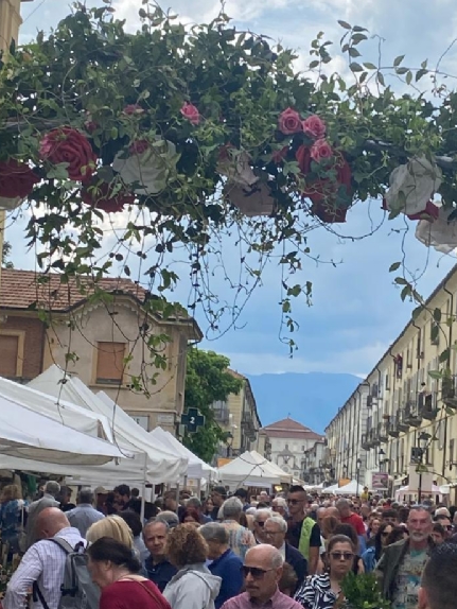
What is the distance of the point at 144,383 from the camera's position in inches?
250

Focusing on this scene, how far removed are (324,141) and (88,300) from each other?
129cm

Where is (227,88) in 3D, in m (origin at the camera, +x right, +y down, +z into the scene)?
(0.00, -0.97, 5.96)

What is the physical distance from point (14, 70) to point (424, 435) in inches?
106

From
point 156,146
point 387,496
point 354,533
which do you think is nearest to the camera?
point 156,146

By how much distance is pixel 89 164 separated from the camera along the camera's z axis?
18.9 feet

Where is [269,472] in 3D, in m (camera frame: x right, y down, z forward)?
(1.27, 5.17, 40.44)

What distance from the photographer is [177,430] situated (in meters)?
57.4

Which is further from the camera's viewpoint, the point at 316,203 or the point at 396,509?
the point at 396,509

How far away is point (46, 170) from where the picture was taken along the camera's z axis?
19.1 feet

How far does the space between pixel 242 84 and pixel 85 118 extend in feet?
2.39

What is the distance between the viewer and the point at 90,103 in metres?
5.69

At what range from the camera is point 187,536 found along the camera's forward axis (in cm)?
944

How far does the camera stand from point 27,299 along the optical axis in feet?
150

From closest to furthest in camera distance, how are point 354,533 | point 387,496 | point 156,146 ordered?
point 156,146
point 354,533
point 387,496

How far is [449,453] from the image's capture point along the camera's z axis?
2368 inches

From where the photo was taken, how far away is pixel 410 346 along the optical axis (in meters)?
71.4

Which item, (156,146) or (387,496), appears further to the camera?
(387,496)

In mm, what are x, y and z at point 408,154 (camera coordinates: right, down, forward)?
(816, -680, 5932)

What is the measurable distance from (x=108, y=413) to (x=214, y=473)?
532 inches

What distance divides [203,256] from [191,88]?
0.80m

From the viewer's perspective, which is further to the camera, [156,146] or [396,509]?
[396,509]

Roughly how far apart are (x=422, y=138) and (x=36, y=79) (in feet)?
5.67
